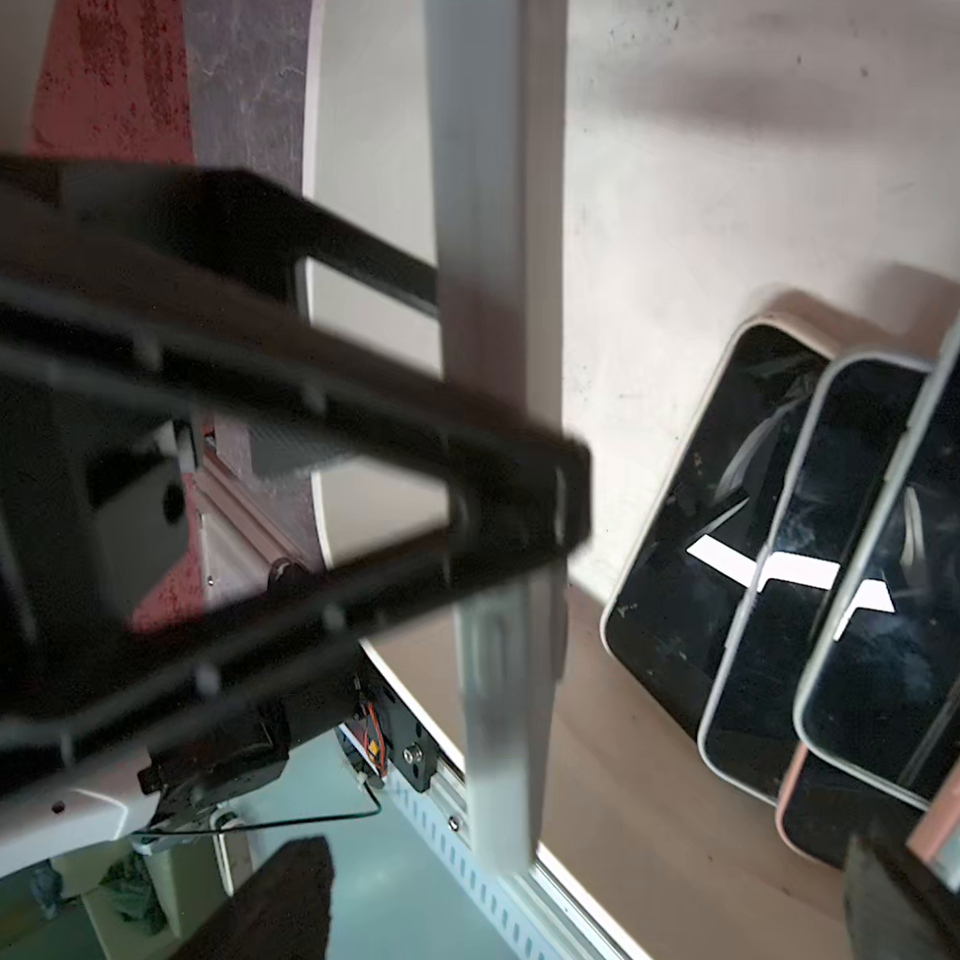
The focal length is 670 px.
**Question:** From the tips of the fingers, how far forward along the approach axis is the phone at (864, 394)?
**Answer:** 0.111 metres

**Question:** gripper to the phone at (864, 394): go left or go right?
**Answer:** right

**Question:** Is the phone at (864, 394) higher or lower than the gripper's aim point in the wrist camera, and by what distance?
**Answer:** 0.031 metres up

